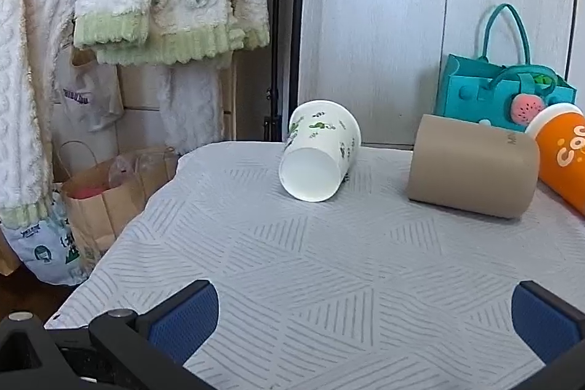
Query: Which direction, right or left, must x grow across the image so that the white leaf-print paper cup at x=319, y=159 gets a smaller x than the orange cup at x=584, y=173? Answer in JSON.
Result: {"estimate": "right"}
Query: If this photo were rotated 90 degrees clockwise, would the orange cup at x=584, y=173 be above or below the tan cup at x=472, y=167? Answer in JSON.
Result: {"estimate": "below"}
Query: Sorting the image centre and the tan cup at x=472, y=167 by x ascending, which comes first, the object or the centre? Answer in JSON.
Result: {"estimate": "the centre"}
